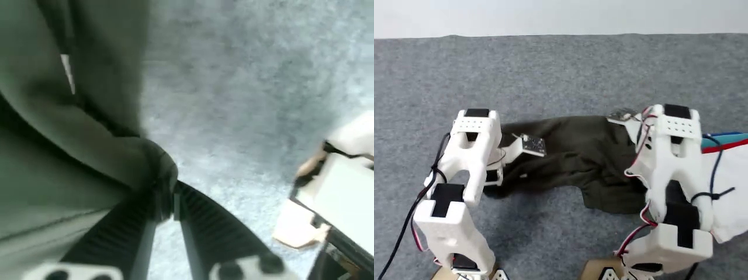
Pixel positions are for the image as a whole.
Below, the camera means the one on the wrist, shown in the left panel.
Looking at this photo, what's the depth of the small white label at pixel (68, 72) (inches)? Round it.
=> The depth is 4 inches.
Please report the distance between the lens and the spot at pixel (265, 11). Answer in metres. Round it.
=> It's roughly 0.13 metres from the lens.
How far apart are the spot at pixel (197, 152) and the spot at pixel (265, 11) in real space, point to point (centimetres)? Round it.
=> 8 centimetres
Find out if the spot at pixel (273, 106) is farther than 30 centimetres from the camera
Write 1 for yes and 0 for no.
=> 0
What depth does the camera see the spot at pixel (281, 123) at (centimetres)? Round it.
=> Around 17 centimetres.
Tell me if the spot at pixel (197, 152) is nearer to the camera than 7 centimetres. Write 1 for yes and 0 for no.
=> 0
